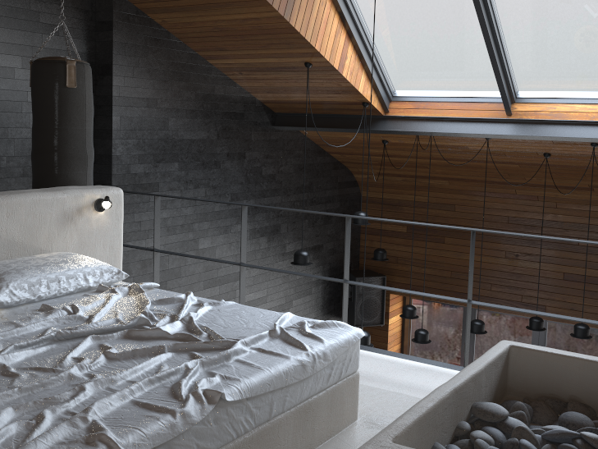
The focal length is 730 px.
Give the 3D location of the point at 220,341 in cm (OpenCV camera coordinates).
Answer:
(-32, 47, 298)

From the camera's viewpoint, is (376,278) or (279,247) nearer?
(279,247)

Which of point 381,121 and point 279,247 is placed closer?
point 381,121

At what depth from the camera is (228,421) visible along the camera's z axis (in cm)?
255

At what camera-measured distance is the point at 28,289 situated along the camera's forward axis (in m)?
3.59

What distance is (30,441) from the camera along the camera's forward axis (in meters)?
2.06

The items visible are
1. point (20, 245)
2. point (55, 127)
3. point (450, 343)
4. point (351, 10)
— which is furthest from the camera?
point (450, 343)

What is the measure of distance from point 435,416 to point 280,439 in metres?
0.61

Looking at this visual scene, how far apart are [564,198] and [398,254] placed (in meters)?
2.42

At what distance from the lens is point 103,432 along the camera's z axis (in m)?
2.13

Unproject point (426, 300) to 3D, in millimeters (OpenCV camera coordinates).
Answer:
(1826, 1086, 10402)

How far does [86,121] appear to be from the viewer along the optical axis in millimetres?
5217

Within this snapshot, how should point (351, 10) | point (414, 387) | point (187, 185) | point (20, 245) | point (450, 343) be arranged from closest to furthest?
point (20, 245) → point (414, 387) → point (351, 10) → point (187, 185) → point (450, 343)

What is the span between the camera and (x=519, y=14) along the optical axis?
19.9 feet

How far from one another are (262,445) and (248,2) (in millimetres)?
4012

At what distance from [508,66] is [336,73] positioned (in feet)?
5.19

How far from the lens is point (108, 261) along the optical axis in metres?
4.63

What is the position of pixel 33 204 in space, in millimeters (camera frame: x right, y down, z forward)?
(-1493, -112, 4115)

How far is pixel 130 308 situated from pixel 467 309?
225 centimetres

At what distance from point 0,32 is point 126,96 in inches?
47.5

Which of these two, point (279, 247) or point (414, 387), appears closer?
point (414, 387)

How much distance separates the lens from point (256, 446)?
2690mm

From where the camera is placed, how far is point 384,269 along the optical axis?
1020cm
